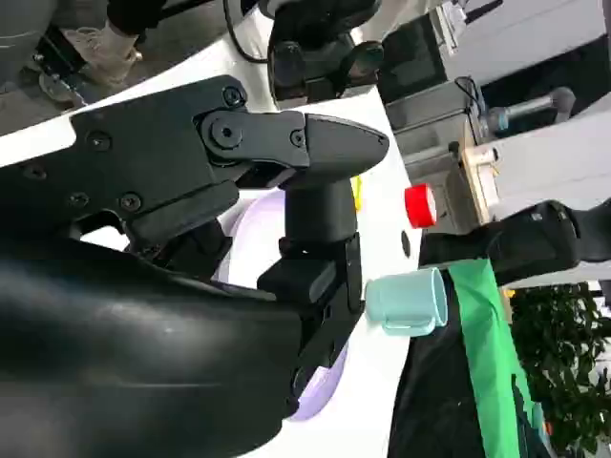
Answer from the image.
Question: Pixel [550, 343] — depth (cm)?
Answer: Roughly 402.1 centimetres from the viewpoint.

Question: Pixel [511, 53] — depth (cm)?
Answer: Roughly 234.9 centimetres from the viewpoint.

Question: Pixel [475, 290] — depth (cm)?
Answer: Roughly 111.1 centimetres from the viewpoint.

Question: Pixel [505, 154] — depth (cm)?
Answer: Roughly 202.0 centimetres from the viewpoint.

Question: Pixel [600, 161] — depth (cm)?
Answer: Roughly 186.2 centimetres from the viewpoint.

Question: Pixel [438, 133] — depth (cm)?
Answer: Roughly 213.2 centimetres from the viewpoint.

